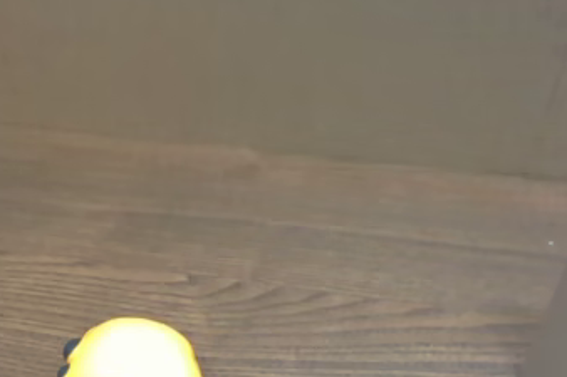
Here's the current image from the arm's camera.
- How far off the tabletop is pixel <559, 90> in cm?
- approximately 9.6 cm
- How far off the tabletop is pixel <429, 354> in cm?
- approximately 0.0 cm
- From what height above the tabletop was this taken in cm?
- approximately 24.9 cm
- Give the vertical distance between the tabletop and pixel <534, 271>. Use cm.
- approximately 0.0 cm
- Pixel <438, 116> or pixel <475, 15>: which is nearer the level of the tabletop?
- pixel <438, 116>
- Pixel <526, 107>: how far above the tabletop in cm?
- approximately 7.6 cm
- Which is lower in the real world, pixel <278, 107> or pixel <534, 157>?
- pixel <534, 157>
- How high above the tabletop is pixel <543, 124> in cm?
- approximately 6.0 cm
